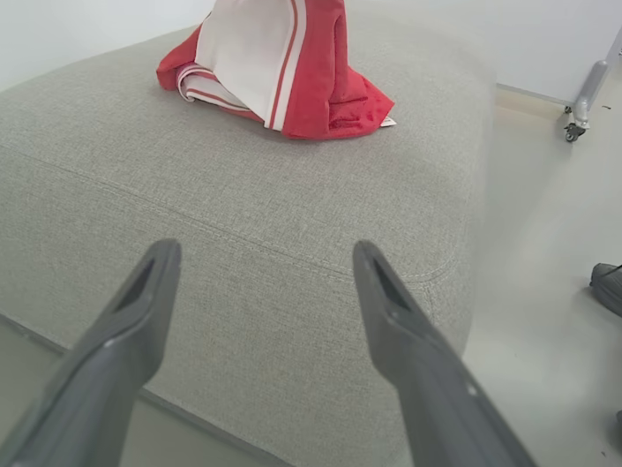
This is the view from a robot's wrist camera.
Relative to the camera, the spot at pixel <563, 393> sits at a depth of 0.709 m.
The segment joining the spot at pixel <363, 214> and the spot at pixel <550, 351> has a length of 0.598 m.
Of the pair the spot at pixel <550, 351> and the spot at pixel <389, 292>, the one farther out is the spot at pixel <550, 351>.
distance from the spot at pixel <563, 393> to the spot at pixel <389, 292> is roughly 0.738 m
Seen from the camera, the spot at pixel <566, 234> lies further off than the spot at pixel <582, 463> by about 0.492 m.
